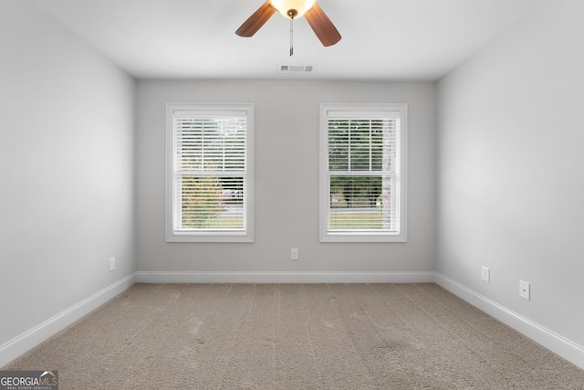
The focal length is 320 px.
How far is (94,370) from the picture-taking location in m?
2.03

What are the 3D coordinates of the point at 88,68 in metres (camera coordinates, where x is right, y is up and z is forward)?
(-1.93, 1.19, 3.01)

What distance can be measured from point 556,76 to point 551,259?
1.33 metres

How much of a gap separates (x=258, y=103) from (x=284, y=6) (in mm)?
1929

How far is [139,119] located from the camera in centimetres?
395

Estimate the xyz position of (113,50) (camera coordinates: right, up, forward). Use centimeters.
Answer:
(-177, 143, 316)

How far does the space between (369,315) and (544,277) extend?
1.40 metres

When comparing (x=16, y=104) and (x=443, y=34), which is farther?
(x=443, y=34)

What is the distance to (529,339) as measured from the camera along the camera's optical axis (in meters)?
2.49

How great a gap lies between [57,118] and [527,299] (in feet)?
13.4

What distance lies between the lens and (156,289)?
145 inches

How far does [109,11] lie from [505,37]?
10.8 feet

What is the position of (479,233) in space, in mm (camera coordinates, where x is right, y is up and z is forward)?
(1868, -382, 3168)

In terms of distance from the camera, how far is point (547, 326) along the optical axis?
7.75 ft

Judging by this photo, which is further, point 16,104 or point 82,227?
point 82,227

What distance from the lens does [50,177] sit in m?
2.53

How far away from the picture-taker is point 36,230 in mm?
2395

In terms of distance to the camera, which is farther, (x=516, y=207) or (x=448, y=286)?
(x=448, y=286)

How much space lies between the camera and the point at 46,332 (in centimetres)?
246

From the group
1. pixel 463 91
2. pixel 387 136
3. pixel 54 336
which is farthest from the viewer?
pixel 387 136

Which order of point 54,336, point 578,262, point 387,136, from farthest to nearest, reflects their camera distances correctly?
point 387,136, point 54,336, point 578,262

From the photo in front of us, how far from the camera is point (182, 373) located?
2.00m

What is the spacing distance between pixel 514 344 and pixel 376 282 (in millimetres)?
1699
